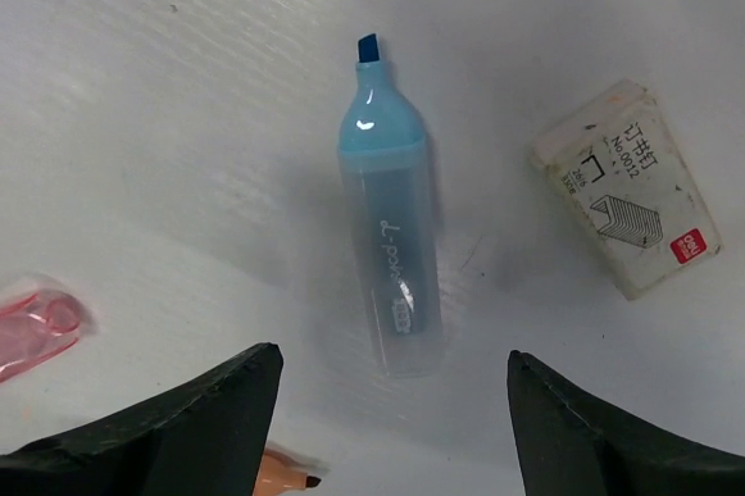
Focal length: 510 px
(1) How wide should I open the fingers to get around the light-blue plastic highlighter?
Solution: 2.6 cm
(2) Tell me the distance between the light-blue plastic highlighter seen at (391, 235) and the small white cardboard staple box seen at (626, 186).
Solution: 6.4 cm
